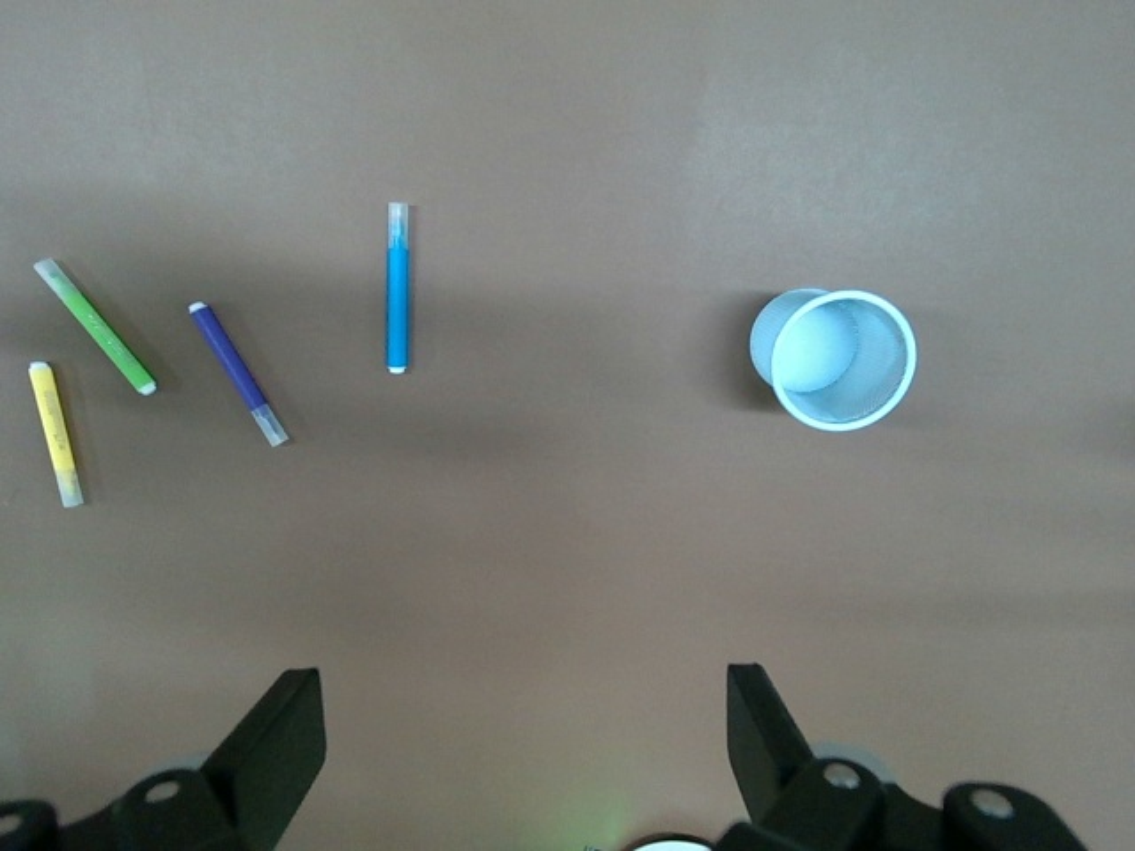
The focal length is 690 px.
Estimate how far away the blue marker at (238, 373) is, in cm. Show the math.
True span ≈ 13.2 cm
Endpoints: (195, 302), (281, 443)
Span in the image = √((281 - 195)² + (443 - 302)²) = 165 px
Depth = focal length × true span / span in the image = 690 × 13.2 / 165 = 55.2 cm
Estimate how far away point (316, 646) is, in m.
0.645
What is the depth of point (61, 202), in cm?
55.3
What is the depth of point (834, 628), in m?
0.587
